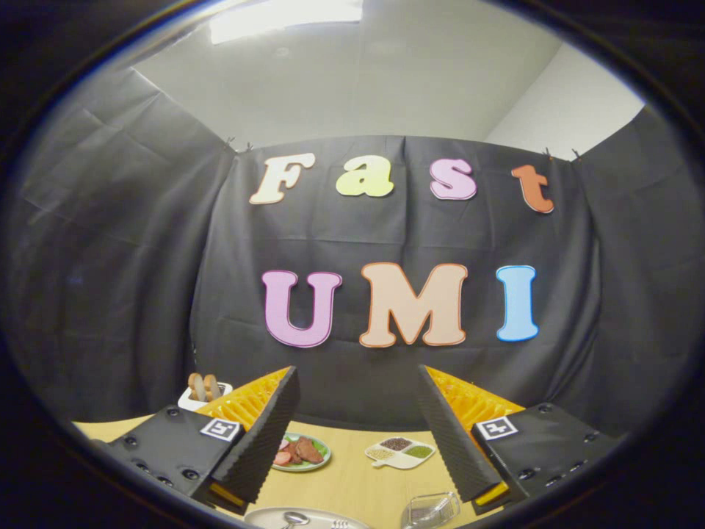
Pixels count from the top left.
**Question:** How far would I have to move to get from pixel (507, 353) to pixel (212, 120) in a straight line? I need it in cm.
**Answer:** 360.0

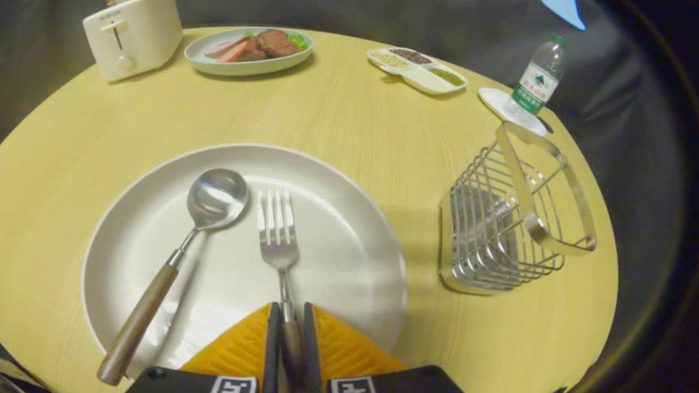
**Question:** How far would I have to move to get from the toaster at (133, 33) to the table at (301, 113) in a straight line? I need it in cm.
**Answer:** 31.2

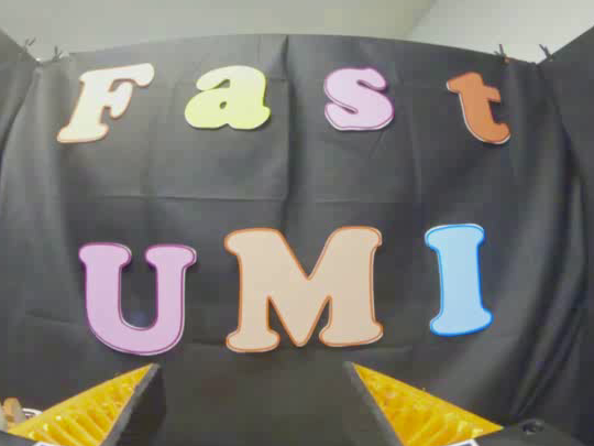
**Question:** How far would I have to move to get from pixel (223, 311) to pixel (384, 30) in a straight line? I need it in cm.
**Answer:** 299.8

